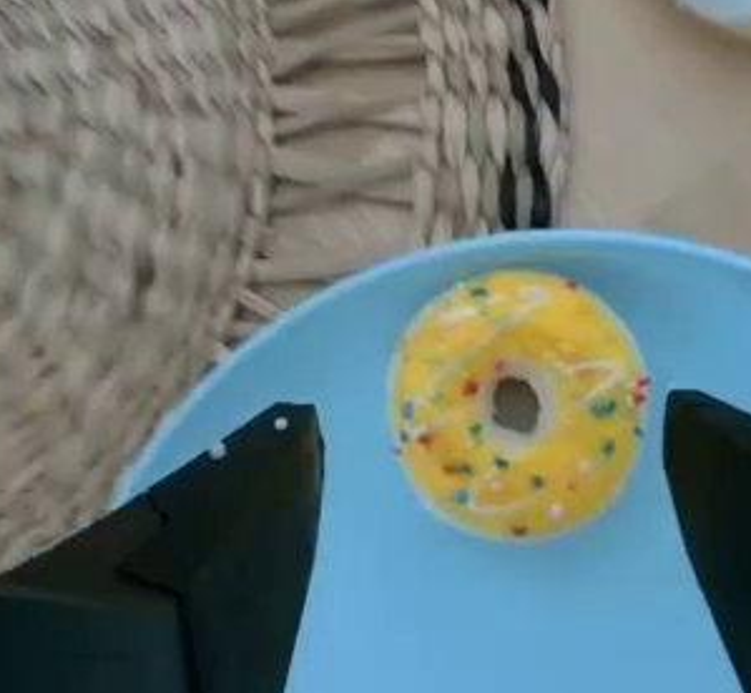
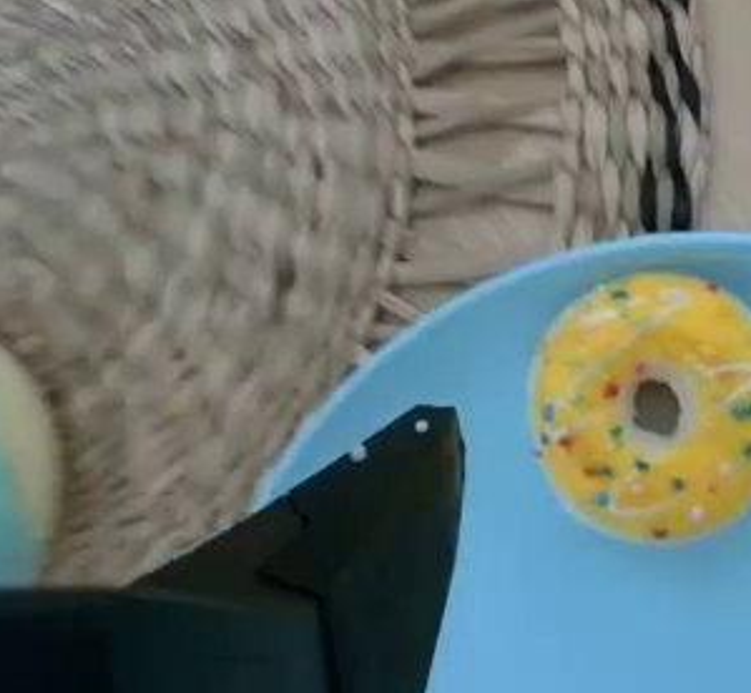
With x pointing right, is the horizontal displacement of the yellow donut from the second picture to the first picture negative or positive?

Negative.

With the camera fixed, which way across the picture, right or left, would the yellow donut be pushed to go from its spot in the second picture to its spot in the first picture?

Left.

